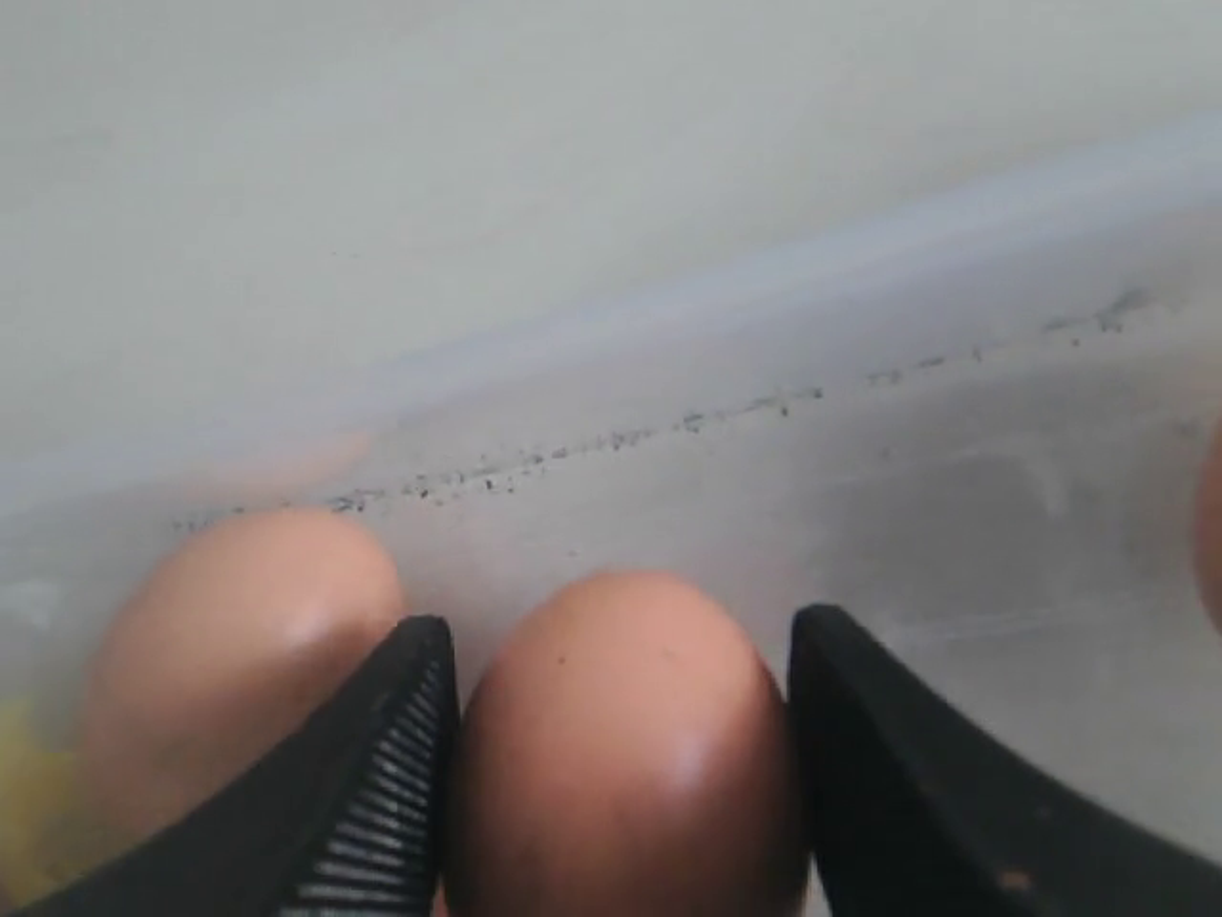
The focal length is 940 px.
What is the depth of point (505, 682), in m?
0.10
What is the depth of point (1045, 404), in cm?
13.9
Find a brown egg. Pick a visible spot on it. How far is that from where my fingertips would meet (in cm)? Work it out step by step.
Where the fingertips would meet: pixel (620, 686), depth ~ 12.0 cm
Brown egg: pixel (625, 782), depth ~ 9.1 cm
Forward = object depth - fingertip depth = 9.1 - 12.0 = -2.9 cm
Right of the fingertips ~ 0.0 cm
Down from the fingertips ~ 0.1 cm
Distance = sqrt(forward**2 + right**2 + down**2) = sqrt((-2.9)**2 + 0.0**2 + 0.1**2) = 2.9 cm
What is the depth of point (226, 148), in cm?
18.2
